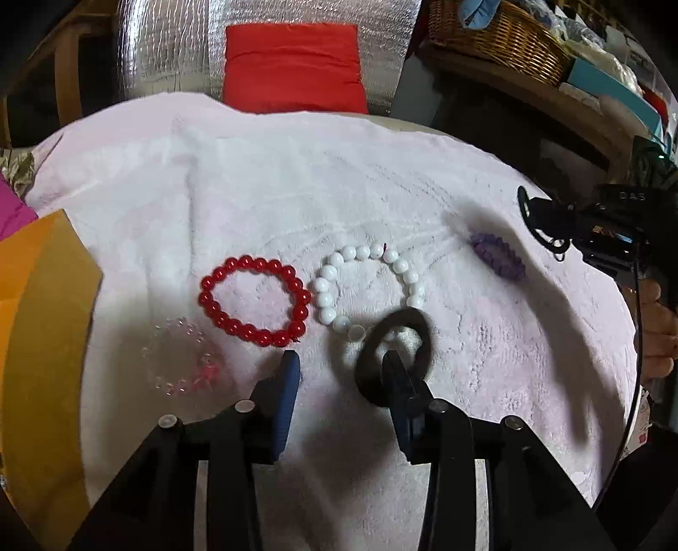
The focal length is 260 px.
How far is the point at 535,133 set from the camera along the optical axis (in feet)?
1.86

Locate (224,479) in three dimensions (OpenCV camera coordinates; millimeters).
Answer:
(-27, 44, 45)

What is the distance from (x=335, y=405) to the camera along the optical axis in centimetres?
11.6

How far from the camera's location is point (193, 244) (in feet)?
0.54

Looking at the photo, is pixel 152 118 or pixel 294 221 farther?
pixel 152 118

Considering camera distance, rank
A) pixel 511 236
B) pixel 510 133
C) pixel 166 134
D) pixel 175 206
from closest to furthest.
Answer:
pixel 175 206, pixel 511 236, pixel 166 134, pixel 510 133

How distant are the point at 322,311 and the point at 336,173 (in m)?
0.17

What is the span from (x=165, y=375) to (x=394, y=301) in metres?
0.14

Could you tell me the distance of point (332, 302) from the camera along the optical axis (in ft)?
0.48

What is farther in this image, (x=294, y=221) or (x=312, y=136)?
(x=312, y=136)

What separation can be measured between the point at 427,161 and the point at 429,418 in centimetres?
34.2

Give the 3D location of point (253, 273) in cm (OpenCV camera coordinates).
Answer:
(-5.2, -1.1, 15.4)

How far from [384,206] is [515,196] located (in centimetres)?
27.6

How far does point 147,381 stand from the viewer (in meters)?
0.10

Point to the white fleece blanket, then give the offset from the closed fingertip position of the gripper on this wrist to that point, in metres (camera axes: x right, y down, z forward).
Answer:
[263, 178], offset (-0.072, -0.144, 0.097)

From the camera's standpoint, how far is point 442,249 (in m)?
0.19

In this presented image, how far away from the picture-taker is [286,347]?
0.430 feet

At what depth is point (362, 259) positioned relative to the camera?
170 mm

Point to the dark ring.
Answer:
(370, 360)
